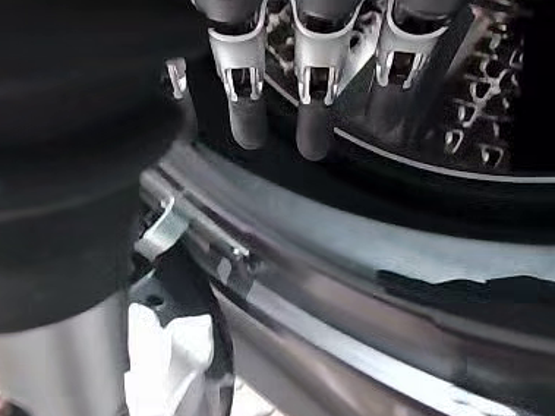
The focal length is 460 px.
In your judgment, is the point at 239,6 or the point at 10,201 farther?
the point at 239,6

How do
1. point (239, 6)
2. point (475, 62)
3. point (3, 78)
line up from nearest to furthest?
point (3, 78) < point (239, 6) < point (475, 62)

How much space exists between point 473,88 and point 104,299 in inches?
22.38

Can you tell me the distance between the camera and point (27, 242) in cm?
5.9

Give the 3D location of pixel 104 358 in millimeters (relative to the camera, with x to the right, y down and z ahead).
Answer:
(-30, 26, 77)

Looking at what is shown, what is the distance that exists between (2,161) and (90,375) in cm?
4.2

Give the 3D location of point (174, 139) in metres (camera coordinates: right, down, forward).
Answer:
(-0.015, -0.010, 0.069)

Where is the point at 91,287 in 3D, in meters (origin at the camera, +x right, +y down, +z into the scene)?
(-0.029, 0.012, 0.069)

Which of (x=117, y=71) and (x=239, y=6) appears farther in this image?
(x=239, y=6)

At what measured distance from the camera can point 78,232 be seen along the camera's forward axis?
6.3cm

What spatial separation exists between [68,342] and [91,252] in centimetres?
1.7

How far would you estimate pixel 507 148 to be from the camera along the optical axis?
0.505 metres

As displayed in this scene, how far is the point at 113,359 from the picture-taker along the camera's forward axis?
79mm

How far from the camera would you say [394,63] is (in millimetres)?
149

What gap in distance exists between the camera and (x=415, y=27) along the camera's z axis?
13.1 cm

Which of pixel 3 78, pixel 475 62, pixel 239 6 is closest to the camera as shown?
pixel 3 78

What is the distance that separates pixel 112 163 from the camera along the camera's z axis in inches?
2.37

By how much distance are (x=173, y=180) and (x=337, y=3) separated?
164mm

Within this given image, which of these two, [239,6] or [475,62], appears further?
[475,62]

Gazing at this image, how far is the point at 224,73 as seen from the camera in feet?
0.539

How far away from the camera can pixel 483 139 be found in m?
0.529

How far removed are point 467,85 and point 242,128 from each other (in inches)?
18.25

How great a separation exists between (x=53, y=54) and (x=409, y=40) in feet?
0.347
